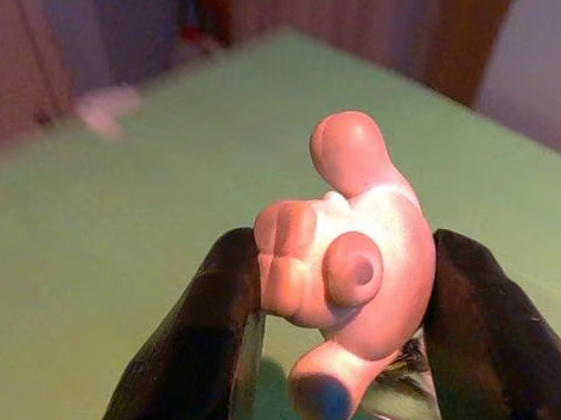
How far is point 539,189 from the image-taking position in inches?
13.38

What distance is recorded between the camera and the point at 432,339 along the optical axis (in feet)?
0.292

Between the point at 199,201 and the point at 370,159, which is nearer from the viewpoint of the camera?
the point at 370,159

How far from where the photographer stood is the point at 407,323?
8.5 centimetres

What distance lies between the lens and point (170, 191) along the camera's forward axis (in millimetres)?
321

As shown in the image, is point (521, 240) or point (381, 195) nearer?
point (381, 195)

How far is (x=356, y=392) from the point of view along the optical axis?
85mm

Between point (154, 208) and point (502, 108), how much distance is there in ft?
1.039

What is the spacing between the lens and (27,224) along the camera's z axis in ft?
0.979

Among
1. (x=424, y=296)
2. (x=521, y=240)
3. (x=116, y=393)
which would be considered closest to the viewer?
(x=116, y=393)

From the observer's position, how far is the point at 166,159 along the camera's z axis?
34.4 cm

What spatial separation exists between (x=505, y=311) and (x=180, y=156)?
0.303 m

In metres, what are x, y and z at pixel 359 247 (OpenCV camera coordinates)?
(0.014, 0.006, 0.082)

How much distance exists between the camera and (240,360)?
0.214ft

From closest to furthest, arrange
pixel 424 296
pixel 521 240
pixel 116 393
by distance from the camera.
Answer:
1. pixel 116 393
2. pixel 424 296
3. pixel 521 240

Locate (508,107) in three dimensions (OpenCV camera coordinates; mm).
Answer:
(204, -92, 423)

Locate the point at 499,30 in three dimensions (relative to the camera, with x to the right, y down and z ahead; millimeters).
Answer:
(185, -152, 399)

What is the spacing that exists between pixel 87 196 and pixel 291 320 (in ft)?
0.866

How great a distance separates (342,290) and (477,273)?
22 mm

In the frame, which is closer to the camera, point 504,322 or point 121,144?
point 504,322

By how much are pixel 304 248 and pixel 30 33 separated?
0.963m

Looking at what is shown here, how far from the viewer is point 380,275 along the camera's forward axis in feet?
0.269
